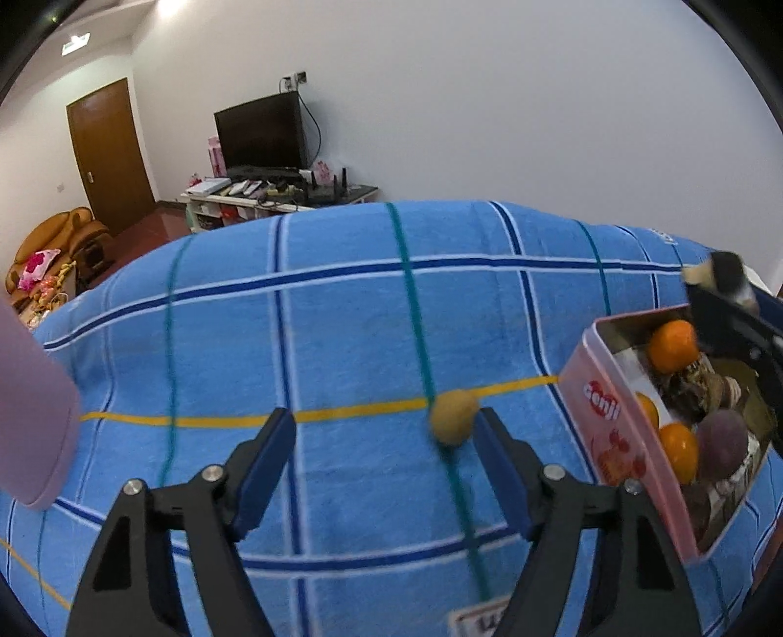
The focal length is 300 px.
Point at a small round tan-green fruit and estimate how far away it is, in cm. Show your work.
Location: (452, 412)
Endpoints: (443, 444), (461, 389)
Apparent size = sqrt((461 - 443)**2 + (444 - 389)**2) = 58 px
True size ~ 2.8 cm
Distance = focal length * true size / apparent size = 300 * 2.8 / 58 = 14.5 cm
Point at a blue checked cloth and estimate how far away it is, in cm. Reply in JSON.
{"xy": [289, 310], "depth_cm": 16.7}
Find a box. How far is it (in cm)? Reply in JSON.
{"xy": [605, 372], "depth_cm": 12.2}
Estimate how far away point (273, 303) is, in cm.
16.7
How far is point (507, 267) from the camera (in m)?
0.181
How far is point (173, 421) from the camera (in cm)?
14.6
